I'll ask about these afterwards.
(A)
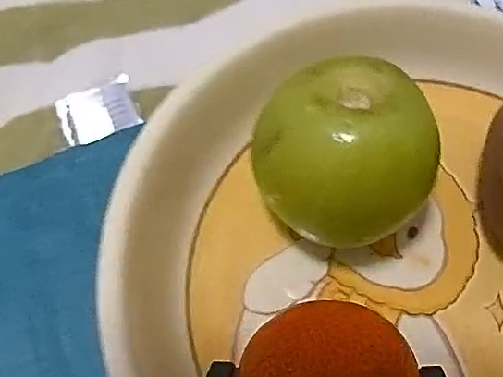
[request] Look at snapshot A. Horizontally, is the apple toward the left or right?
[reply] right
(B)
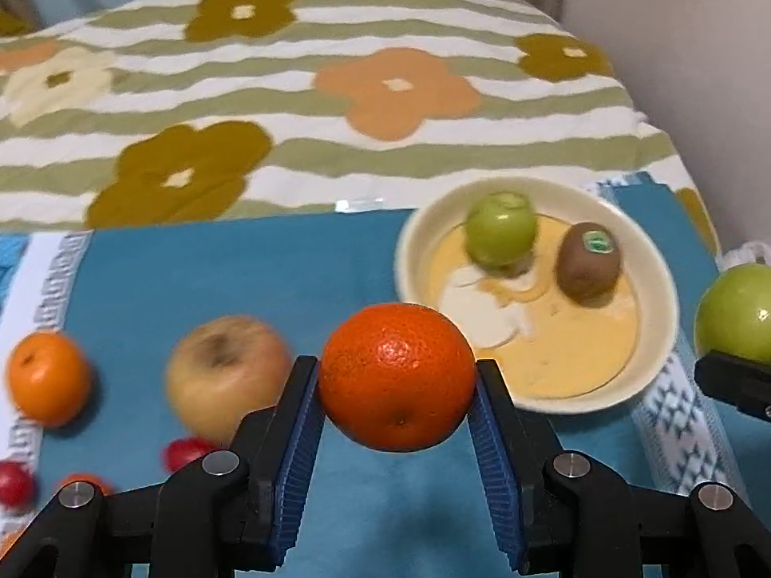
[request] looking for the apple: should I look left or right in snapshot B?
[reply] left
